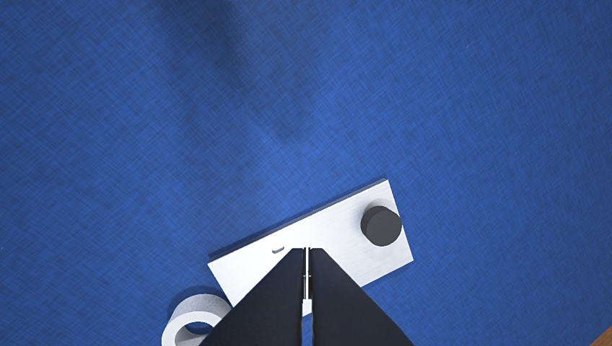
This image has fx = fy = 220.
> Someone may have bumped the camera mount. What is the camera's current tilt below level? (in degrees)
75
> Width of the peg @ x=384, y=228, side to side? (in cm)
3.3
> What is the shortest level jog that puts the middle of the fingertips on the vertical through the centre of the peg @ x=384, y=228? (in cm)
8.2
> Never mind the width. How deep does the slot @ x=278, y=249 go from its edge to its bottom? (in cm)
0.3
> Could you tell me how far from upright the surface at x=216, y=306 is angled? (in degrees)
0
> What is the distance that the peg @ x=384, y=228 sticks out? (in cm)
1.2
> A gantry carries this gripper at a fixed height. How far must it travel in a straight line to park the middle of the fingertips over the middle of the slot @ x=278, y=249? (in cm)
4.0
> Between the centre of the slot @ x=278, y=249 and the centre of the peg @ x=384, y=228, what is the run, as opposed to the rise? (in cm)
9.1
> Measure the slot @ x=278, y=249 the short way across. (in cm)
0.6
